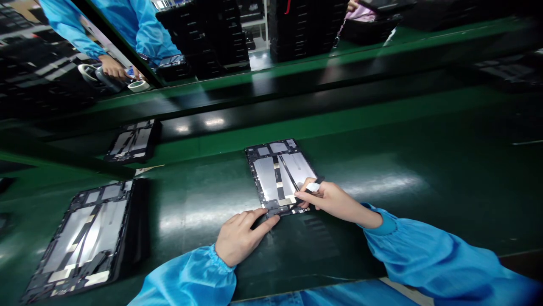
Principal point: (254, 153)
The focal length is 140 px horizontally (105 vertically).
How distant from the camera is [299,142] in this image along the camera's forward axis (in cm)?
42.3

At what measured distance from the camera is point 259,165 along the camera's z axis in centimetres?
36.0

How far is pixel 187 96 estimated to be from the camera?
0.798 meters

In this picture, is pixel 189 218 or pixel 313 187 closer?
pixel 313 187

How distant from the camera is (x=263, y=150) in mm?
388

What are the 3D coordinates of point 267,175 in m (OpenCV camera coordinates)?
(0.033, 0.072, 0.338)

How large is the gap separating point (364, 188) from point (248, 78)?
0.855 m

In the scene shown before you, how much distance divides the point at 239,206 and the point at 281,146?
0.232 metres

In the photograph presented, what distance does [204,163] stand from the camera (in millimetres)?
416

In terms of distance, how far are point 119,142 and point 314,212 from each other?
69.5cm

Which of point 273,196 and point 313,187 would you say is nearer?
point 313,187

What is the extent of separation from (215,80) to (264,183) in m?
0.798

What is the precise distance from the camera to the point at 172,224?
0.320 metres

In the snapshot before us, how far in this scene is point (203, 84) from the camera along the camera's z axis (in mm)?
777

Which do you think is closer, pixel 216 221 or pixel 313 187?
pixel 313 187

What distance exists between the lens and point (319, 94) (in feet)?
3.277

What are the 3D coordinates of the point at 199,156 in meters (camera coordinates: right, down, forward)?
(-0.179, 0.010, 0.437)

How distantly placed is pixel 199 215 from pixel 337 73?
1259mm

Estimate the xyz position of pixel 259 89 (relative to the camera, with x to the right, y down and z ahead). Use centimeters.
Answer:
(3.4, -56.5, 89.3)

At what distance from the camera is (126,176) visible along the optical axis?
41.8 cm

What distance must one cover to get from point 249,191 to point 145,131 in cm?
50.3
